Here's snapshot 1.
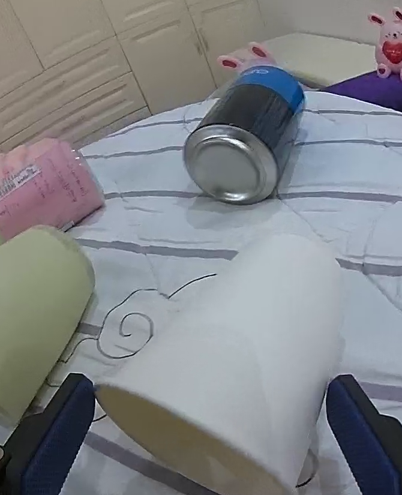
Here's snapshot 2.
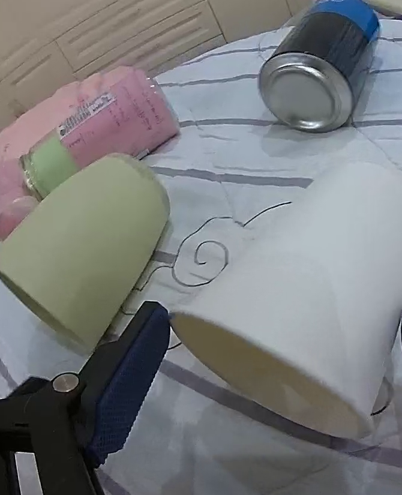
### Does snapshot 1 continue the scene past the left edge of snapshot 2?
no

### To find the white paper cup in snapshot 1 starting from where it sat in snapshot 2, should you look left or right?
left

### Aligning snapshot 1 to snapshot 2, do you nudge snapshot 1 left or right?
right

